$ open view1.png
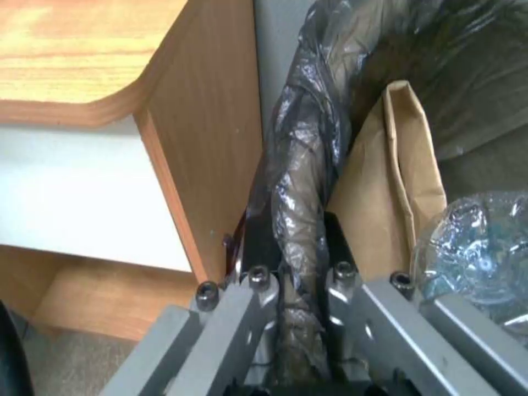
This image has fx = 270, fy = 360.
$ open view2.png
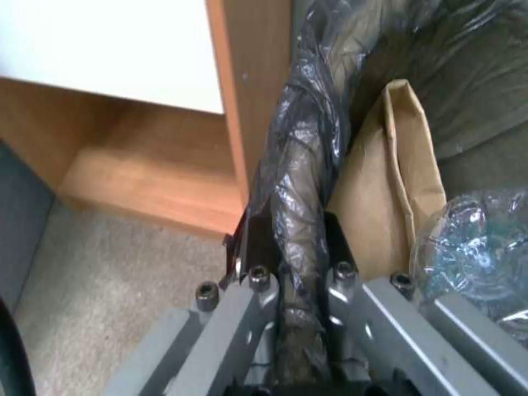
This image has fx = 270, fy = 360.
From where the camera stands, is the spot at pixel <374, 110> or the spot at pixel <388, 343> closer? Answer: The spot at pixel <388, 343>.
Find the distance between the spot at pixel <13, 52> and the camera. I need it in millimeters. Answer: Around 326 mm.
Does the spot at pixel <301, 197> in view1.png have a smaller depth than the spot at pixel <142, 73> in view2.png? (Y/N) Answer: Y.
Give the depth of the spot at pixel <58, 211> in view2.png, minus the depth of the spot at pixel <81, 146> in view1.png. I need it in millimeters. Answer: 382 mm.
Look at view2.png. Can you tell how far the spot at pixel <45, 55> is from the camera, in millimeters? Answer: Around 313 mm.
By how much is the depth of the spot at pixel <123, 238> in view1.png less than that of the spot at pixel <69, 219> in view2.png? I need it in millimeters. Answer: 300 mm.
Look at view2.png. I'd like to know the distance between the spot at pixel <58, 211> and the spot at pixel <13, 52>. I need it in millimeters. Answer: Around 359 mm.
